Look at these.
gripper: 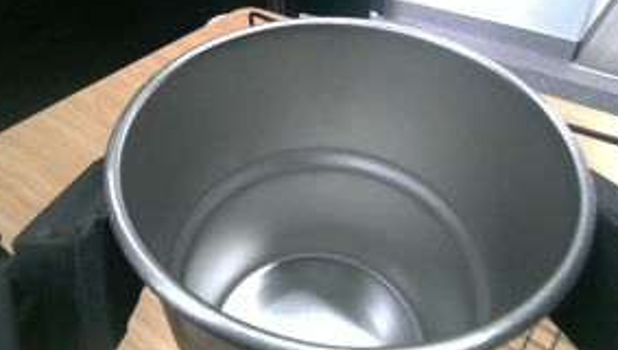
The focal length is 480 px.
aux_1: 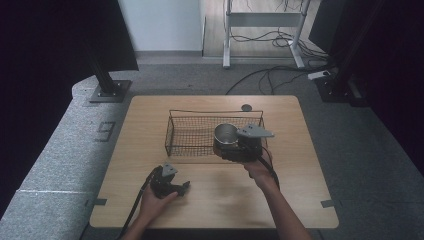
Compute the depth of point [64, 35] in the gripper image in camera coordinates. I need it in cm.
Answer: 118 cm
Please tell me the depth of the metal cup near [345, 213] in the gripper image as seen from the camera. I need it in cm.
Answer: 13 cm
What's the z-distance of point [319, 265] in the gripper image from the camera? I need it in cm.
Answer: 13 cm
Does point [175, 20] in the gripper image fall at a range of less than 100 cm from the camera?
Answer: no
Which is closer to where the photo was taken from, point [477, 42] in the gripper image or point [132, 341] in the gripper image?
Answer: point [132, 341] in the gripper image
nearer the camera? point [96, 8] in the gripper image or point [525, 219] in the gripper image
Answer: point [525, 219] in the gripper image
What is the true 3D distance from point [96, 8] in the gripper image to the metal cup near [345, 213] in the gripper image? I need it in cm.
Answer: 131 cm
